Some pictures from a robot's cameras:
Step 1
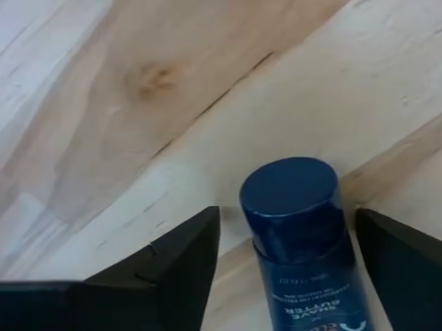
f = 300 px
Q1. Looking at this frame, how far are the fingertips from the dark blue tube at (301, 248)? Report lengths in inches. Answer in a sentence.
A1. It measures 1 inch.

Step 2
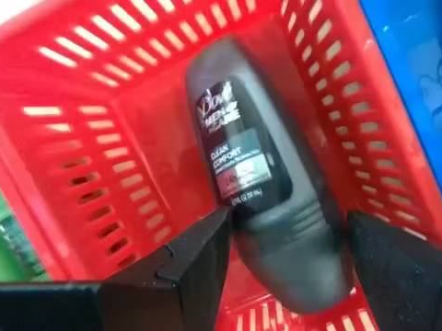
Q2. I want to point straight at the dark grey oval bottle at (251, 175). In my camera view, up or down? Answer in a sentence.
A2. Move the hand up.

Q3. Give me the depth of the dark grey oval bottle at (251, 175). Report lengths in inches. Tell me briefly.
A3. 4 inches.

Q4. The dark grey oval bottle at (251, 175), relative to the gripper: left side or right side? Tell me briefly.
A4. Left.

